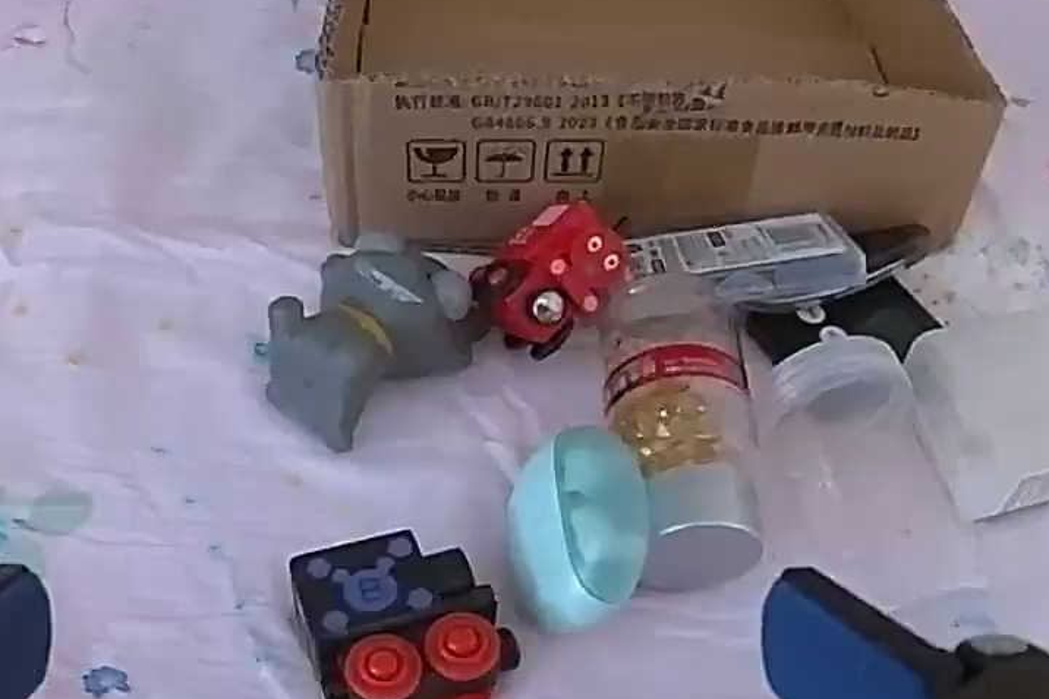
Input: If pixels are streamed from the bottom row upward, does the grey elephant toy located at column 356, row 339 arrive after the black toy train?
(A) no (B) yes
Output: B
Input: If the photo were rotated 180 degrees, which side would the grey elephant toy located at column 356, row 339 end up on, left or right?
(A) right (B) left
Output: A
Input: To get the grey elephant toy located at column 356, row 339 out of the picture by the longest sideways route, do I slide it right or left?
(A) left (B) right
Output: B
